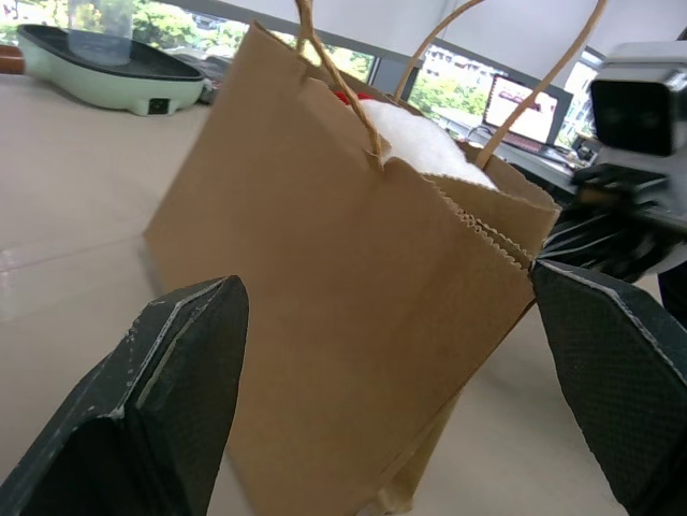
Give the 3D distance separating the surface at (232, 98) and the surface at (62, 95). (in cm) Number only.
36.3

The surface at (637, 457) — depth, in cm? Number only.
6.4

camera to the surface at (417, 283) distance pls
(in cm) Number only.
13.1

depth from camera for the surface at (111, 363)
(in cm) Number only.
6.2

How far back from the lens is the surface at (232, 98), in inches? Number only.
8.6

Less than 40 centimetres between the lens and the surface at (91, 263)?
yes

